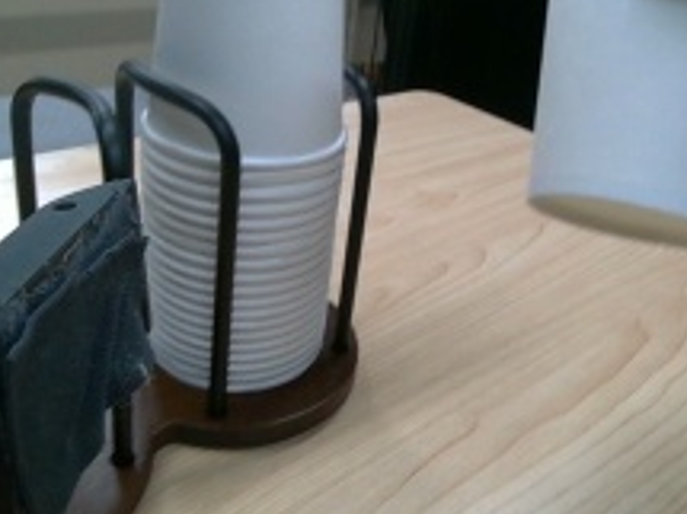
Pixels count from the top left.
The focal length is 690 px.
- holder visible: Yes.
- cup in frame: Yes.
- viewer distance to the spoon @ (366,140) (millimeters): No spoon in this image.
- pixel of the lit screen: Not in frame.
